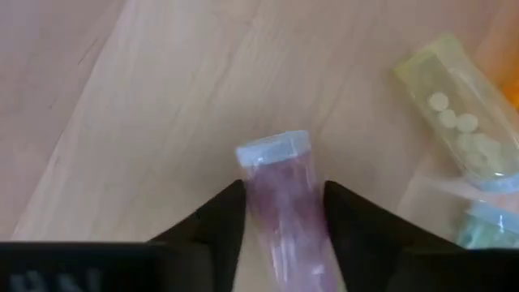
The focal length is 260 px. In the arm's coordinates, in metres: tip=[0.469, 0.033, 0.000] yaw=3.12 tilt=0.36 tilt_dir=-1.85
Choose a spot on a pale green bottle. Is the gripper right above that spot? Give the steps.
Pale green bottle: at (462, 113)
Spot straight below the gripper: (286, 194)
Gap right in the picture ~ 0.073 m
Gap up in the picture ~ 0.034 m
Picture right, in the arm's axes = (cos(yaw), sin(yaw)) = (cos(3.12), sin(3.12)) = (-1.000, 0.022)
Picture up, in the arm's axes = (-sin(yaw), cos(yaw)) = (-0.022, -1.000)
Move = gap right * picture right + gap up * picture up = 0.073 * (-1.000, 0.022) + 0.034 * (-0.022, -1.000) = (-0.074, -0.032) m
Target = tip + move = (0.469, 0.033) + (-0.074, -0.032) = (0.395, 0.001) m
Length of the move = sqrt((-0.074)**2 + (-0.032)**2) = 0.081 m
Lined up (within 0.02 m)? 0.081 >= 0.02, so no
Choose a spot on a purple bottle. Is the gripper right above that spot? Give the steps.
Purple bottle: at (282, 202)
Spot straight below the gripper: (286, 194)
Gap right in the picture ~ -0.002 m
Gap up in the picture ~ -0.001 m
Picture right, in the arm's axes = (cos(yaw), sin(yaw)) = (cos(3.12), sin(3.12)) = (-1.000, 0.022)
Picture up, in the arm's axes = (-sin(yaw), cos(yaw)) = (-0.022, -1.000)
Move = gap right * picture right + gap up * picture up = -0.002 * (-1.000, 0.022) + (-0.001) * (-0.022, -1.000) = (0.002, 0.001) m
Target = tip + move = (0.469, 0.033) + (0.002, 0.001) = (0.471, 0.034) m
Length of the move = sqrt(0.002**2 + 0.001**2) = 0.002 m
Lined up (within 0.02 m)? 0.002 < 0.02, so yes
